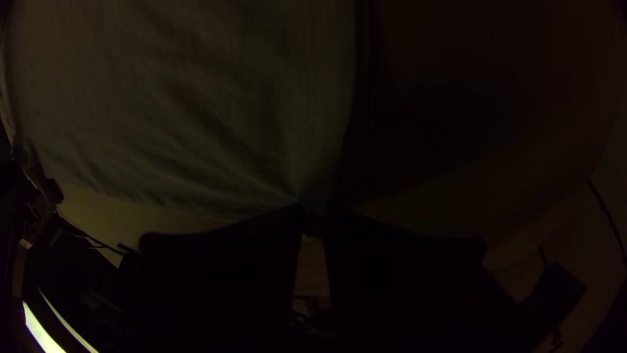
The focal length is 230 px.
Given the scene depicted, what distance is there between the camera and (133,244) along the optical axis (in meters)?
0.141

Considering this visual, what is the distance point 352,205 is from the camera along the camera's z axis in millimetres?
96

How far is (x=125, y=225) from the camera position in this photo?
0.131 meters
